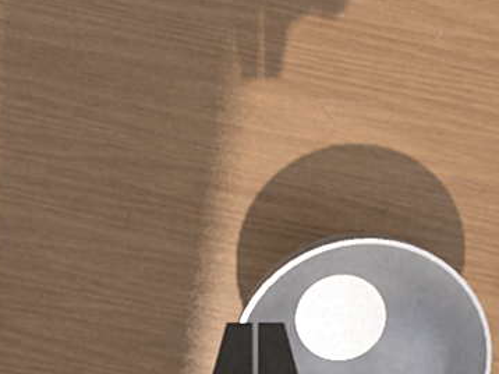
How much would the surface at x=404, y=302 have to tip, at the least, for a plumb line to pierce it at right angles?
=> Approximately 39°
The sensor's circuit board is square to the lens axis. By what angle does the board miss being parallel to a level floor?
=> Approximately 12°
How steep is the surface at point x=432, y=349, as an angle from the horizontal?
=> Approximately 50°
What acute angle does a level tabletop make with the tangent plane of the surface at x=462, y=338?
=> Approximately 68°
